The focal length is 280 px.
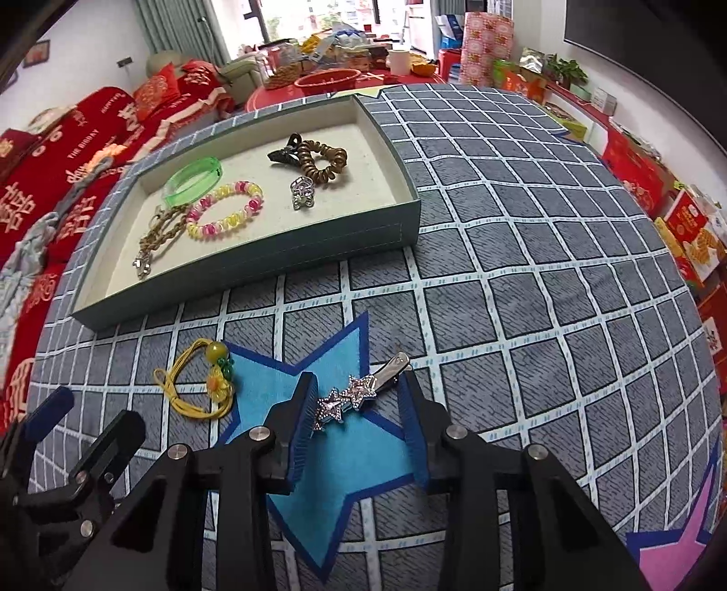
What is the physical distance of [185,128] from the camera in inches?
44.52

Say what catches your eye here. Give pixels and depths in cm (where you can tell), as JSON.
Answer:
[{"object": "star hair clip", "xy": [359, 391], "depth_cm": 12.5}, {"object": "tray", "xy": [255, 259], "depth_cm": 15.0}, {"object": "yellow cord charm", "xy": [205, 382]}, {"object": "checked mat", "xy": [523, 282], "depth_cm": 14.4}]

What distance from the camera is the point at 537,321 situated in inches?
5.24

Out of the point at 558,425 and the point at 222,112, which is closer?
the point at 558,425

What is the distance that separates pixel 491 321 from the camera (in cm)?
13.7

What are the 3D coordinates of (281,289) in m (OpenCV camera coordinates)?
(-0.044, -0.013, 0.163)

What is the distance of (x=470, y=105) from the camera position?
0.280 m

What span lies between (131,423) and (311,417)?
0.089m

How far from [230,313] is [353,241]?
0.087 metres

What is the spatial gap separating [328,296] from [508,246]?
119 mm

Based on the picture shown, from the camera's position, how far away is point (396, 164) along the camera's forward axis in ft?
0.552

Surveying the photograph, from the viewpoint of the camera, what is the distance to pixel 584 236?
15.6 cm

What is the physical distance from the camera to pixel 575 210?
0.557ft

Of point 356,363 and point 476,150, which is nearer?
point 356,363

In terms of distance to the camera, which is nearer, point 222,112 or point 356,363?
point 356,363

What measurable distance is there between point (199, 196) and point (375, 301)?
20.8 cm

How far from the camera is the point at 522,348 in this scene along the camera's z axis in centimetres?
12.8

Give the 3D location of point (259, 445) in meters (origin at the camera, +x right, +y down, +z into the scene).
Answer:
(-0.028, 0.039, 0.071)
